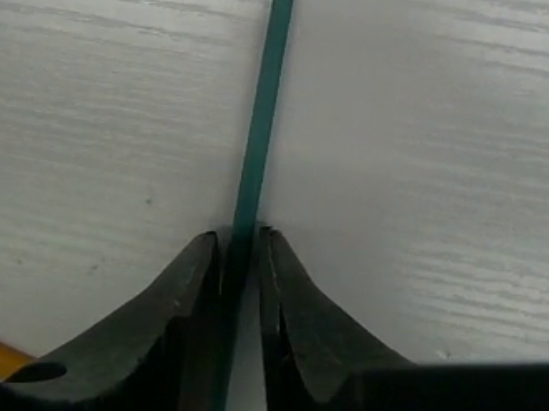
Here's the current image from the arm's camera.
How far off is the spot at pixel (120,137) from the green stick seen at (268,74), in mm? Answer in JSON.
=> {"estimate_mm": 36}
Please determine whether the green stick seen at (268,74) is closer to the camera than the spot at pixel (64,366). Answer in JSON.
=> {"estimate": false}
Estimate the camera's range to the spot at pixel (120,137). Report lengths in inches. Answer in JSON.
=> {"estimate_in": 5.7}
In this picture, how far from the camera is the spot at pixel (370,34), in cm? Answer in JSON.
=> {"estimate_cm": 13.7}
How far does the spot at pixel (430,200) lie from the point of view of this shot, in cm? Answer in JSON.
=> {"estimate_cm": 14.6}
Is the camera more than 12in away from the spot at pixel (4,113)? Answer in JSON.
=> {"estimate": false}
